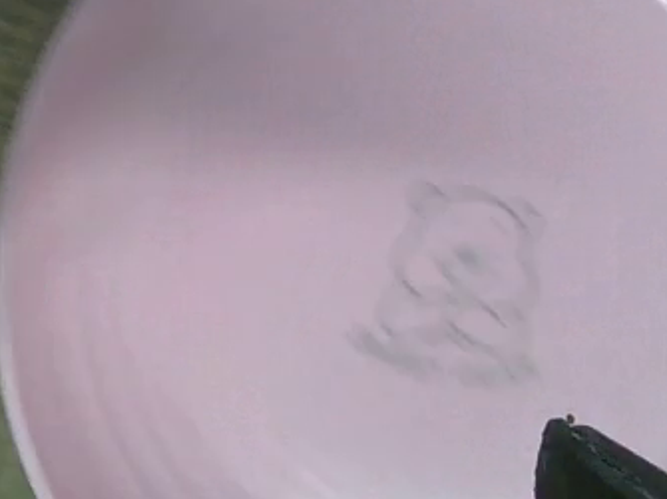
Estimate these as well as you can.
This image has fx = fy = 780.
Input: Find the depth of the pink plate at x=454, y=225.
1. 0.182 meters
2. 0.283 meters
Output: 1.
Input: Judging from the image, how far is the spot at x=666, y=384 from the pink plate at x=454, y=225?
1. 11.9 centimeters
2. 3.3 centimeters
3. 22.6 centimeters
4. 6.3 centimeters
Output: 4.
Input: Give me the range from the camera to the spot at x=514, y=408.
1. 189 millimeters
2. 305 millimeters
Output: 1.
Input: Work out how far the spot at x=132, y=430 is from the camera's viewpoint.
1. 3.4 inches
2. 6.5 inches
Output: 2.
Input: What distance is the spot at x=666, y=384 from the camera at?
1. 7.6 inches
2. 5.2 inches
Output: 1.
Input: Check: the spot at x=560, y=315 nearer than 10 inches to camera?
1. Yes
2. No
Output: 1.
